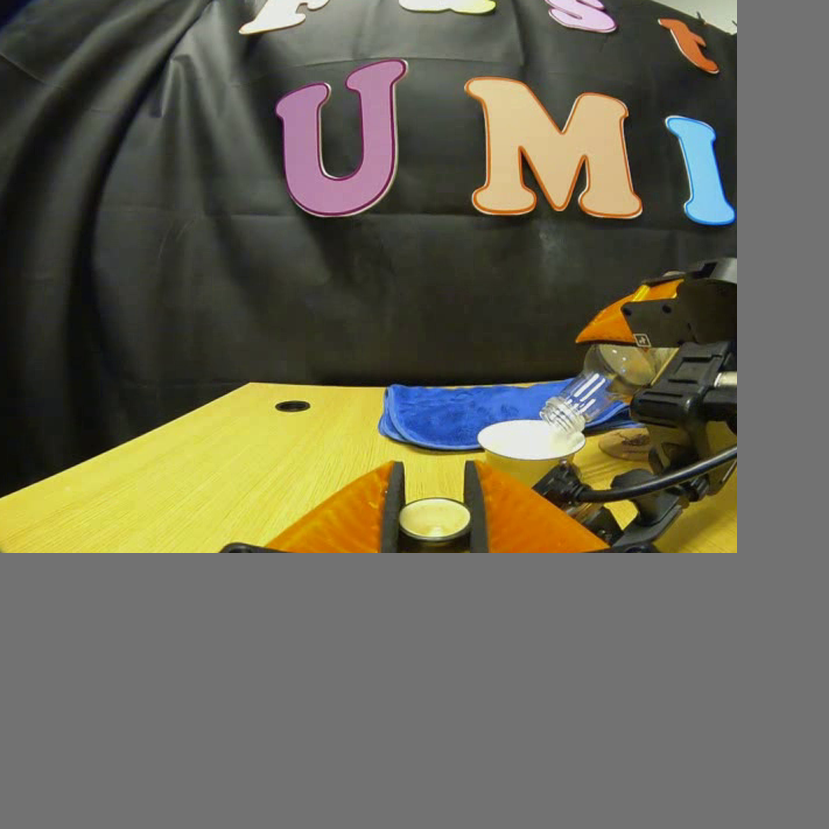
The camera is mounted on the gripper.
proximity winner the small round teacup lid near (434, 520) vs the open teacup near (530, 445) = small round teacup lid
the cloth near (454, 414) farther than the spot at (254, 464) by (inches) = 2.9
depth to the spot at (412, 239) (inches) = 24.8
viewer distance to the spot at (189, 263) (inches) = 26.8
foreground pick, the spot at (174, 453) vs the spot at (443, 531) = spot at (443, 531)
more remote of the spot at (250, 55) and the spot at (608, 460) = spot at (250, 55)
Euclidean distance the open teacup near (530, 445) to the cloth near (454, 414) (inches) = 6.2
